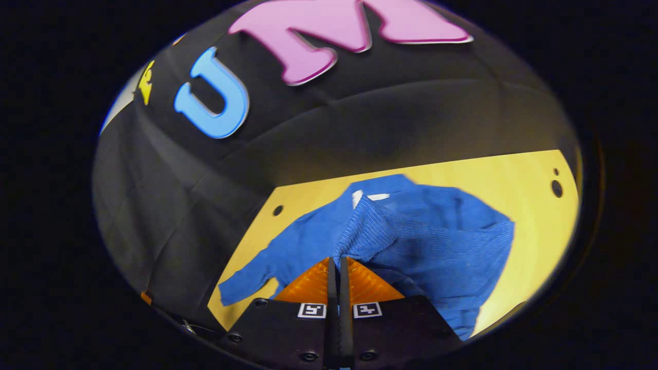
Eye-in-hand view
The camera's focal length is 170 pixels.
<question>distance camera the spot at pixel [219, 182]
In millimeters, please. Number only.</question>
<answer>602</answer>
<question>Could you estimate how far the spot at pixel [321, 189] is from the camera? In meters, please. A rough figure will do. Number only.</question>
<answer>0.54</answer>
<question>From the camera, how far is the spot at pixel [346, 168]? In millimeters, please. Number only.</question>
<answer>505</answer>
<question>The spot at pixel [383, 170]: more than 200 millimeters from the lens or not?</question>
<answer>Yes</answer>
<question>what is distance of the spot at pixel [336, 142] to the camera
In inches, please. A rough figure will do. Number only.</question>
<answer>17</answer>
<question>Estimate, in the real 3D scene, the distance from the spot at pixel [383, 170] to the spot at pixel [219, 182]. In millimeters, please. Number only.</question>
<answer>658</answer>
